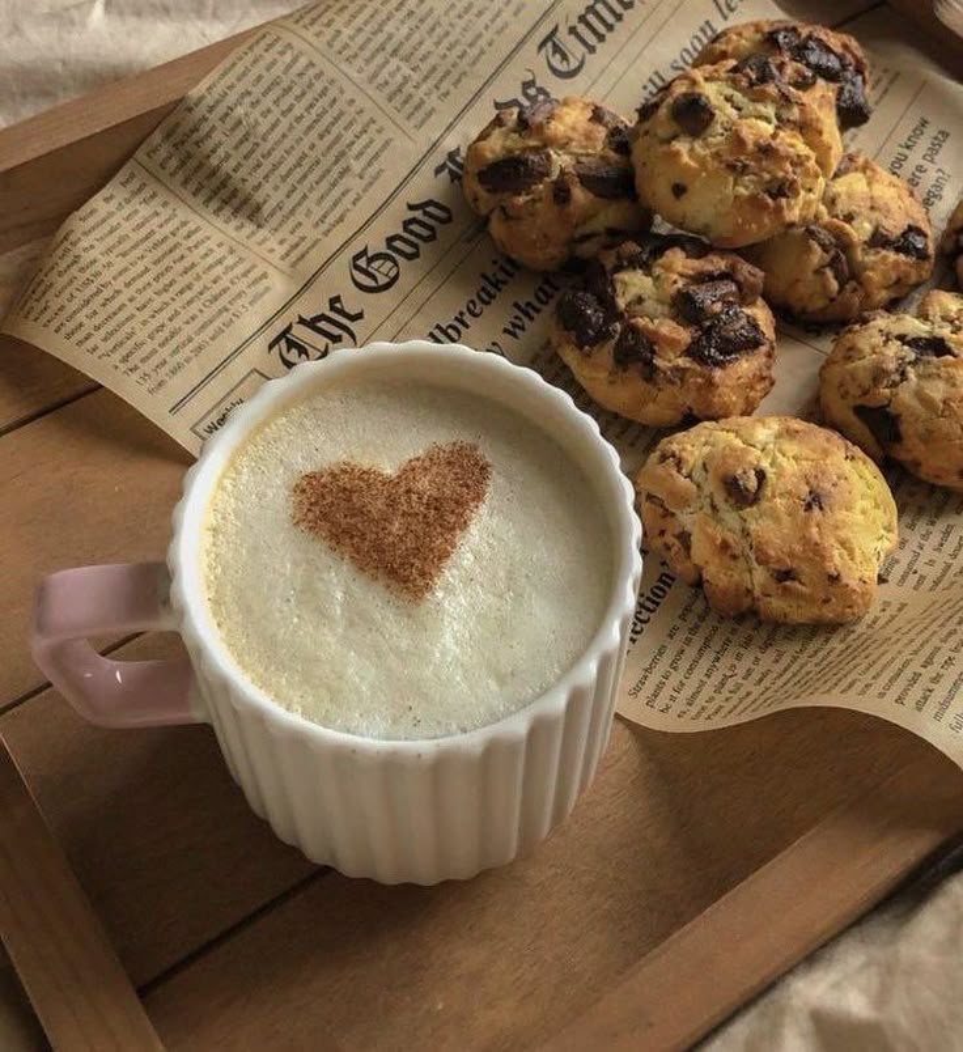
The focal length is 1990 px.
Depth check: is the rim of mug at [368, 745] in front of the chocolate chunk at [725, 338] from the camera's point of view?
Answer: yep
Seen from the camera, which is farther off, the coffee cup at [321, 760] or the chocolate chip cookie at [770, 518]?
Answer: chocolate chip cookie
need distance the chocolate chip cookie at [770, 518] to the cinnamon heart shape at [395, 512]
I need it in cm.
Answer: 10.5
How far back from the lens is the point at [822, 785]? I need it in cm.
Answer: 43.2
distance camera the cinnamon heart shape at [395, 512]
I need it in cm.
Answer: 37.7
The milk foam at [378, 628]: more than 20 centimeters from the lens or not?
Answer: yep
